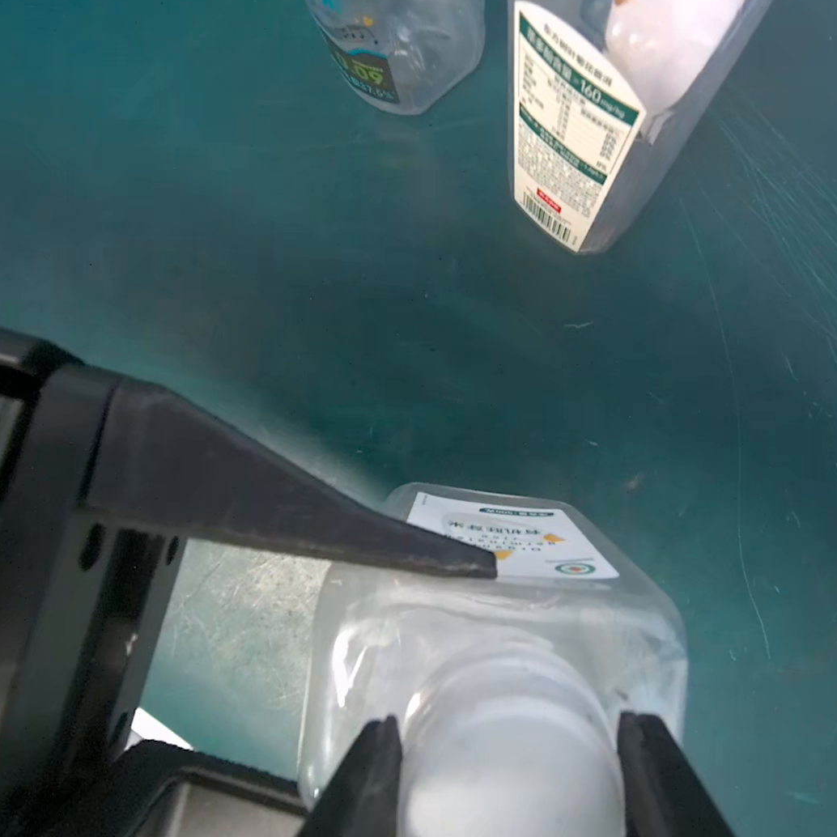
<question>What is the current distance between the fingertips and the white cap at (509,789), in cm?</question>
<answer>From the end effector fingertips to the white cap at (509,789) it is 1.3 cm.</answer>
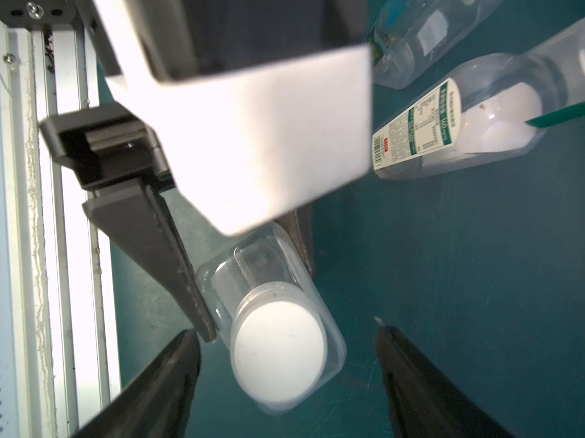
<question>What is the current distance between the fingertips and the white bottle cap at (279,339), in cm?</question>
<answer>From the end effector fingertips to the white bottle cap at (279,339) it is 0.3 cm.</answer>
